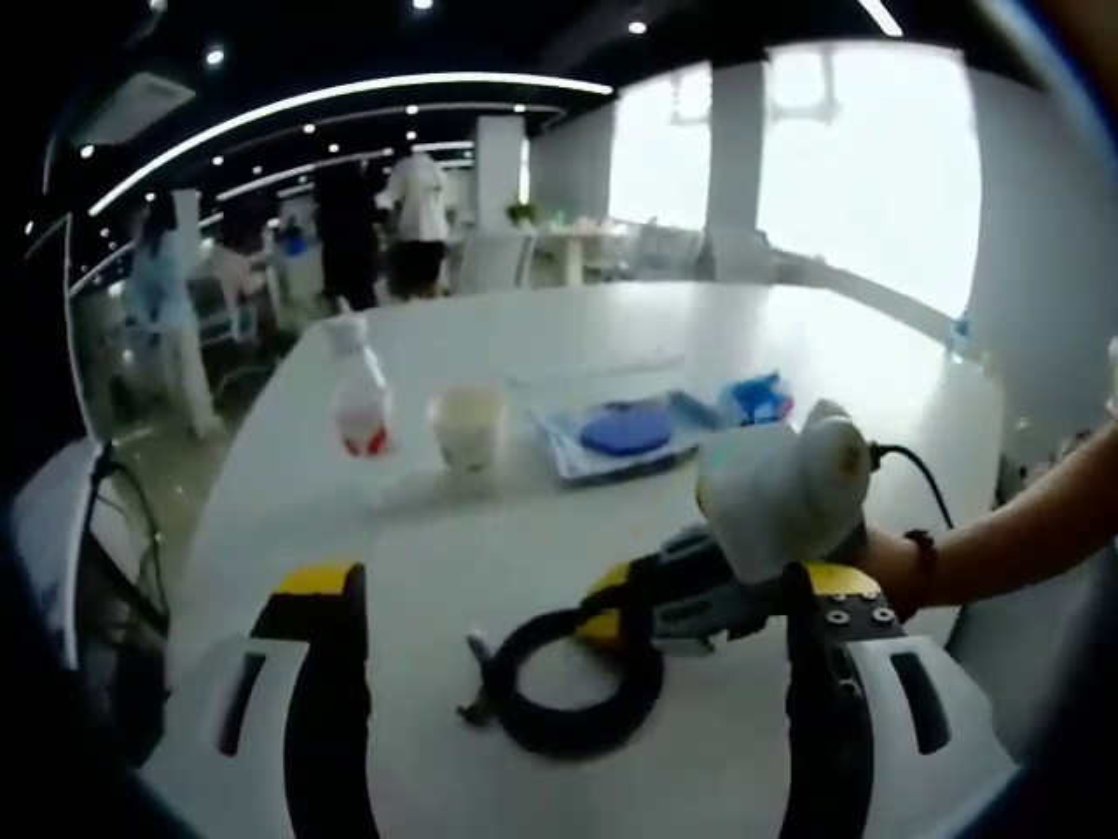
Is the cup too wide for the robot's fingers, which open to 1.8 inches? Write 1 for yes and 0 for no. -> 1
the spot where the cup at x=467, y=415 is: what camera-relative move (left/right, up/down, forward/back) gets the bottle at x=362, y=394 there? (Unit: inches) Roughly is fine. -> 3 to the right, then 1 down, then 3 forward
